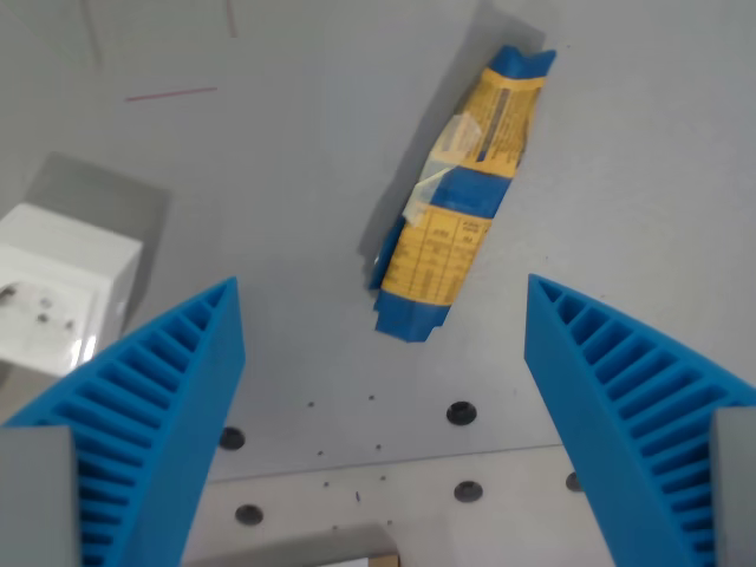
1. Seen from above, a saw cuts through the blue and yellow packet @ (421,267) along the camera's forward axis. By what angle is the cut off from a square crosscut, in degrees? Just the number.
67
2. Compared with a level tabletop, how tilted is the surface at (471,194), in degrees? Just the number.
12
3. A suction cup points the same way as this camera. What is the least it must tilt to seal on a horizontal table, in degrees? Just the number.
25
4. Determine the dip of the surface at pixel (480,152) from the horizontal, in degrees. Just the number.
22
